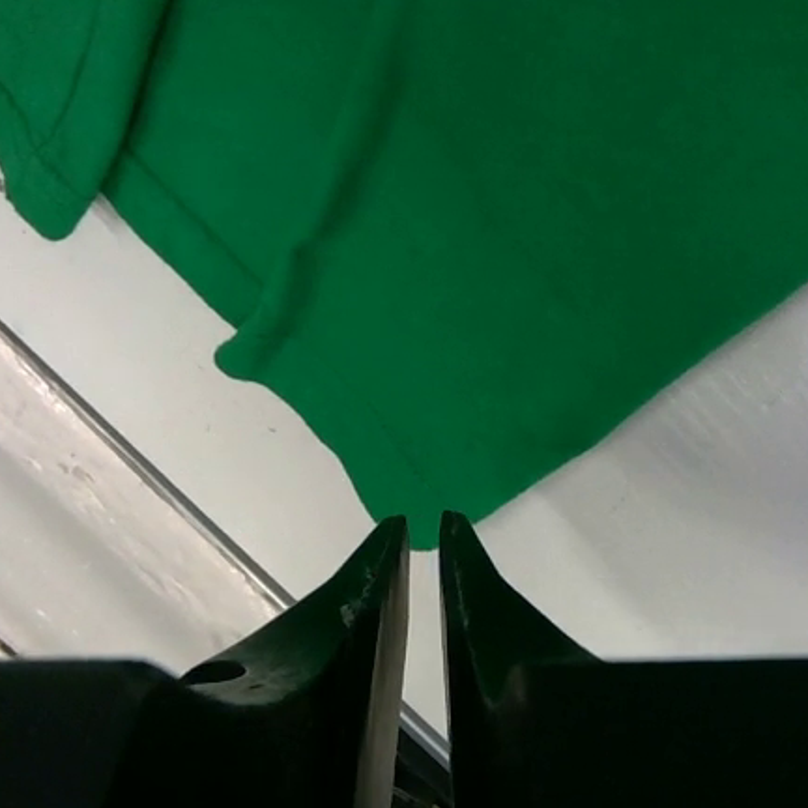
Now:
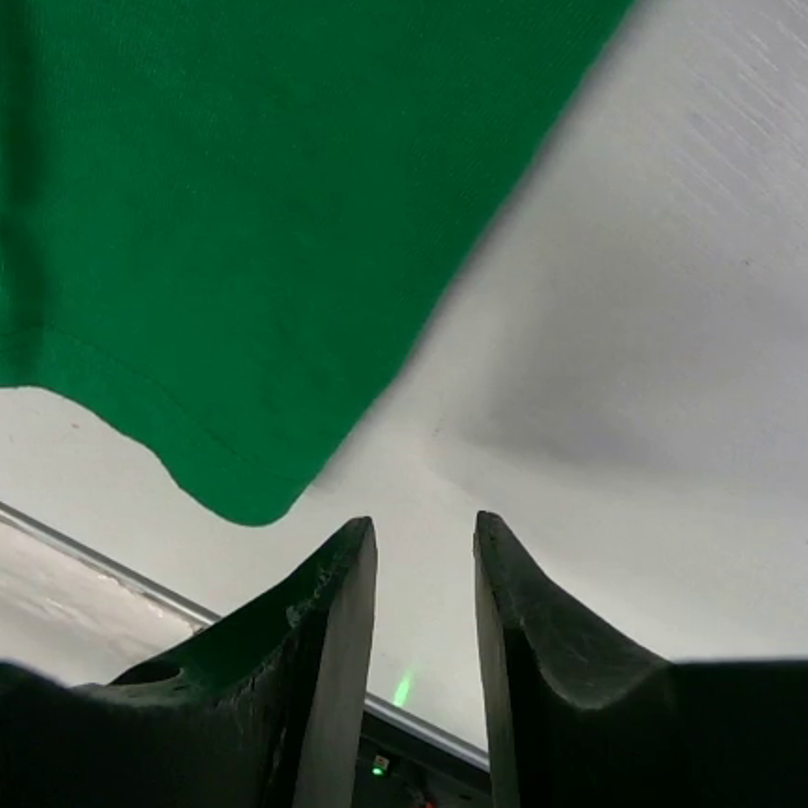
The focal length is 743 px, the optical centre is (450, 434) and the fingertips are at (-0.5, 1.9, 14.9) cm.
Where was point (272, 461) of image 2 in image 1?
[454, 494]
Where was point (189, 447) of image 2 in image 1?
[380, 468]
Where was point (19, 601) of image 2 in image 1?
[141, 572]
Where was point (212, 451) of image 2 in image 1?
[401, 475]
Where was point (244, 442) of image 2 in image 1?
[433, 472]
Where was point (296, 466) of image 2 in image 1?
[475, 503]
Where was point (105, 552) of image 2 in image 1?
[243, 546]
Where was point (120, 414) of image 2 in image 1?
[325, 423]
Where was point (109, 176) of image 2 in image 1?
[404, 229]
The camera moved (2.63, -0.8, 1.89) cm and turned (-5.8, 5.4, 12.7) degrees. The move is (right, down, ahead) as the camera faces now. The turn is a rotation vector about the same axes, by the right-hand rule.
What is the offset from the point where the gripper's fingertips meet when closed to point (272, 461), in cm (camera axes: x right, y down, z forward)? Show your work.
In image 1: (454, 494)
Lens distortion: small
With the camera's turn undone = (454, 494) rotated by (5.8, -5.4, -12.7) degrees = (389, 425)
Shift in x = 389 - 272 = 117 px
Pixels from centre = 389 - 450 = -61 px
Depth = (focal length * move right - pixels from centre * move ahead) / shift = (743 * 2.63 - (-61) * 1.89) / 117 = (1954.09 - (-115.29)) / 117 = 2069.38 / 117 = 17.7 cm
Right of the camera = (x - centre x) * depth / focal length = (272 - 450) * 17.7 / 743 = -4.2 cm
Down from the camera = (y - centre y) * depth / focal length = (461 - 434) * 17.7 / 743 = 0.6 cm
Offset = (right, down, depth) - fingertips = (-4.2, 0.6, 17.7) - (-0.5, 1.9, 14.9) = (-3.7, -1.3, 2.8) cm
If I closed now, would that point be between the fingertips? no
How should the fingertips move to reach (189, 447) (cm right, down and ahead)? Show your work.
In image 1: (380, 468)
Lens distortion: small
With the camera's turn undone = (380, 468) rotated by (5.8, -5.4, -12.7) degrees = (310, 416)
Shift in x = 310 - 189 = 121 px
Pixels from centre = 310 - 450 = -140 px
Depth = (focal length * move right - pixels from centre * move ahead) / shift = (743 * 2.63 - (-140) * 1.89) / 121 = (1954.09 - (-264.6)) / 121 = 2218.69 / 121 = 18.3 cm
Right of the camera = (x - centre x) * depth / focal length = (189 - 450) * 18.3 / 743 = -6.4 cm
Down from the camera = (y - centre y) * depth / focal length = (447 - 434) * 18.3 / 743 = 0.3 cm
Offset = (right, down, depth) - fingertips = (-6.4, 0.3, 18.3) - (-0.5, 1.9, 14.9) = (-5.9, -1.6, 3.4) cm
If I closed now, would that point be between the fingertips? no
